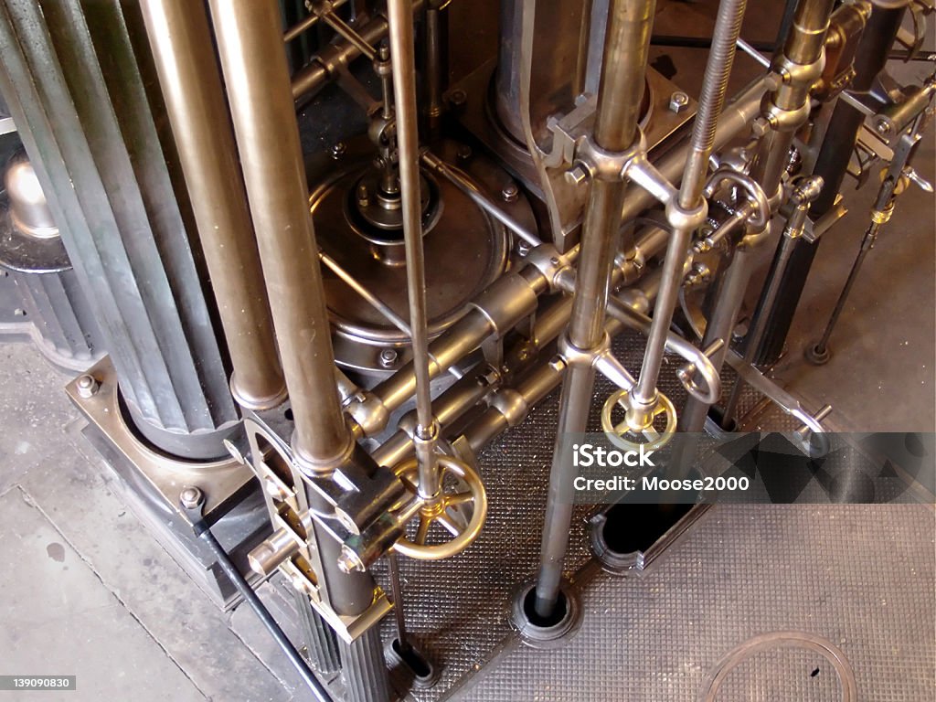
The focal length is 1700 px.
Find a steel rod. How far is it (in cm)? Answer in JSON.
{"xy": [364, 293], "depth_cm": 396.6}
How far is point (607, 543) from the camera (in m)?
4.683
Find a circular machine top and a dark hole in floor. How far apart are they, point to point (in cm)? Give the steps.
Circular machine top: pixel (383, 259), depth ≈ 434.0 cm
Dark hole in floor: pixel (639, 525), depth ≈ 478.8 cm
Offset in the image plane ≈ 101.1 cm
Depth offset = 478.8 − 434.0 = 44.8 cm
Straight-line distance = √(offset in the image plane² + depth offset²) = √(101.1² + 44.8²) = 110.6 cm
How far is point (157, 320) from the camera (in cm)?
399.8
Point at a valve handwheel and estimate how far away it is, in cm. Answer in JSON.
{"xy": [443, 511], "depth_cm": 374.9}
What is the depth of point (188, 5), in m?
2.870
